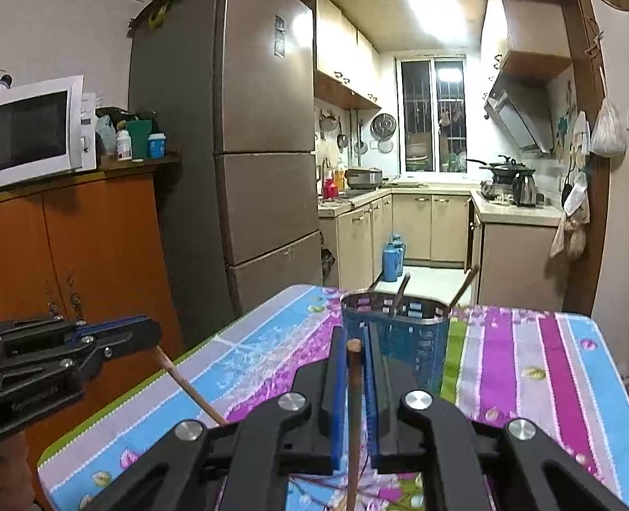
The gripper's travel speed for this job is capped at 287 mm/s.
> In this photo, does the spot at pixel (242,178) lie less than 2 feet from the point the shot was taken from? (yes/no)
no
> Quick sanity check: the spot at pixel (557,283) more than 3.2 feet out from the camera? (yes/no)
yes
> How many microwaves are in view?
There is one microwave.
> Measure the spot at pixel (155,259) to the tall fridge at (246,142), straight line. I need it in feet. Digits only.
1.6
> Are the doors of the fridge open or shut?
The fridge doors are shut.
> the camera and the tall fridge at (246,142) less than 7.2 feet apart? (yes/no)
yes
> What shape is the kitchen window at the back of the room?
Rectangular
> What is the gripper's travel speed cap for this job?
287 mm/s
